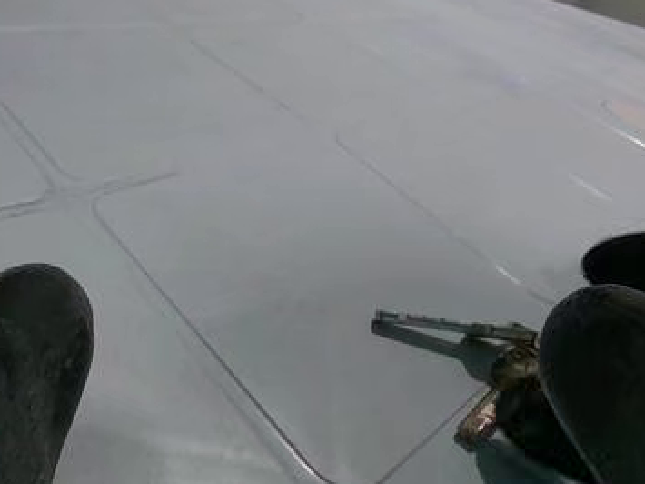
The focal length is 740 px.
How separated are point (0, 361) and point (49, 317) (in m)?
0.018

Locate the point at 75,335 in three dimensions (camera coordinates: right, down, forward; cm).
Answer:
(-3.2, 1.2, 9.4)

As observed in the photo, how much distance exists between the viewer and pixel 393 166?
0.287 m

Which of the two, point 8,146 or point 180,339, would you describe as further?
point 8,146

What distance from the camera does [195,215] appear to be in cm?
21.1

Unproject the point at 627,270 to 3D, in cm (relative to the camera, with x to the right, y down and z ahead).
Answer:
(8.5, 0.8, 21.4)

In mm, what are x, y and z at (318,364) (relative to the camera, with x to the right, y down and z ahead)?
(-1, 29, 172)

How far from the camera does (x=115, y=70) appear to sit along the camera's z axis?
28.6 centimetres

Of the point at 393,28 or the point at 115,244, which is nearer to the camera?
the point at 115,244

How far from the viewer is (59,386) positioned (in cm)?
8.7

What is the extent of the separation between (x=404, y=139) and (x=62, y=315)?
0.241m

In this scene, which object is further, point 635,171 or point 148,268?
point 635,171

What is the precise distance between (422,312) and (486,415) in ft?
0.129

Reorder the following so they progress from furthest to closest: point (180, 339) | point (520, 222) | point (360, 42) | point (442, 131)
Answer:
point (360, 42), point (442, 131), point (520, 222), point (180, 339)

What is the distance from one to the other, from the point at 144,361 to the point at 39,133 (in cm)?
10.3

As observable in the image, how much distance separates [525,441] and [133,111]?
172 mm

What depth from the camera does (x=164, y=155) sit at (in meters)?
0.237

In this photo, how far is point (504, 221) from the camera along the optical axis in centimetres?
27.5

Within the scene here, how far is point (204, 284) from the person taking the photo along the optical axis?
0.604 ft

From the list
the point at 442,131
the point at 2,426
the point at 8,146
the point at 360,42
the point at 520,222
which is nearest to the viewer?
the point at 2,426

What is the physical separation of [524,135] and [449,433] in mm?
238

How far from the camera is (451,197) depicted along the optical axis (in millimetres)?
279

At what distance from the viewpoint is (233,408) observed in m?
0.151
